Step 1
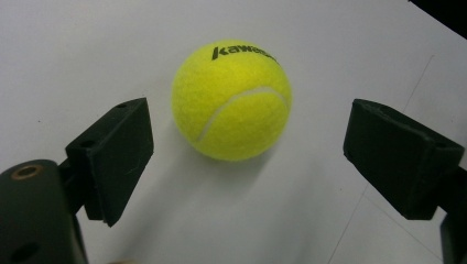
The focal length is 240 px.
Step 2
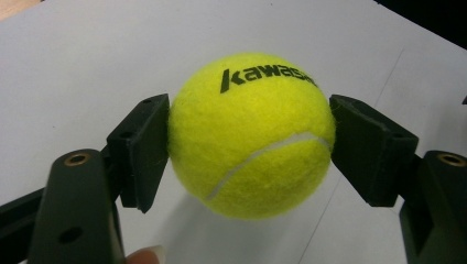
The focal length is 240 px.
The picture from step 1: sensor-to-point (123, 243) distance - 12.7 cm
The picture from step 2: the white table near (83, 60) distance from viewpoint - 19.5 cm
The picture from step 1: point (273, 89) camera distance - 11.4 cm
